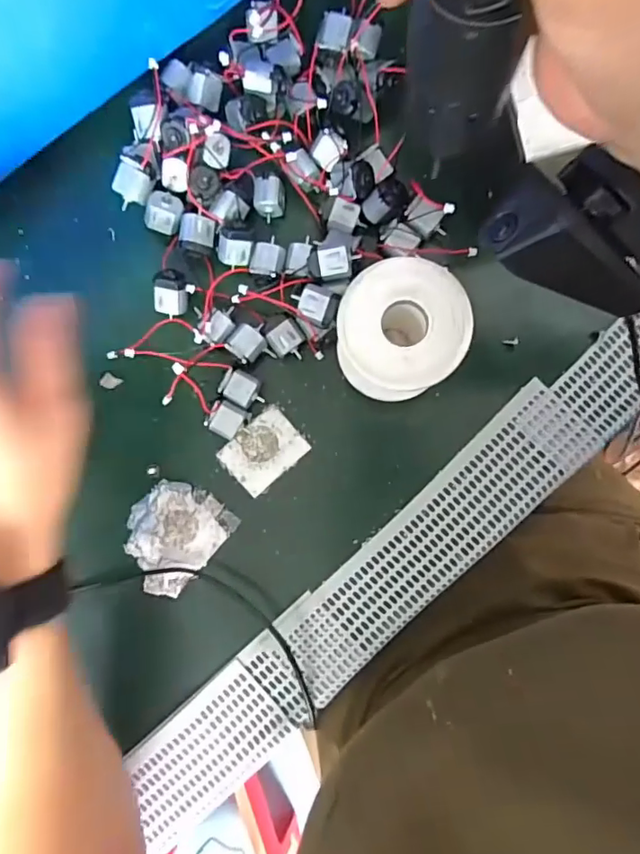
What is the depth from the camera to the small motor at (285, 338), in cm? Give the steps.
Opposite edges: (283, 317), (283, 358)
True span across the view ≈ 2.4 cm
Apparent span = 358 − 317 = 41 px
Focal length ≈ 530 px
Depth = focal length × true span ÷ apparent span = 530 × 2.4 ÷ 41 = 31.0 cm
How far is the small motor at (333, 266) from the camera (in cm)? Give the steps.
Opposite edges: (308, 263), (353, 263)
True span across the view ≈ 2.5 cm
Apparent span = 353 − 308 = 45 px
Depth = focal length × true span ÷ apparent span = 530 × 2.5 ÷ 45 = 29.4 cm
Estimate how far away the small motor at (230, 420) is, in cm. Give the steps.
Opposite edges: (211, 409), (242, 427)
True span across the view ≈ 2.1 cm
Apparent span = √((242 − 211)² + (427 − 409)²) = 36 px
Depth = focal length × true span ÷ apparent span = 530 × 2.1 ÷ 36 = 30.9 cm
